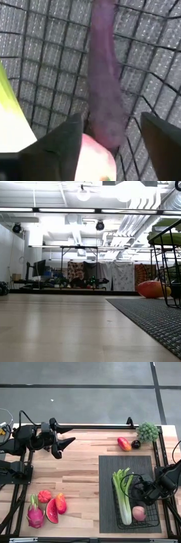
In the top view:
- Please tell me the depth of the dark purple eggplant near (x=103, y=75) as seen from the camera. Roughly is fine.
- 19 cm
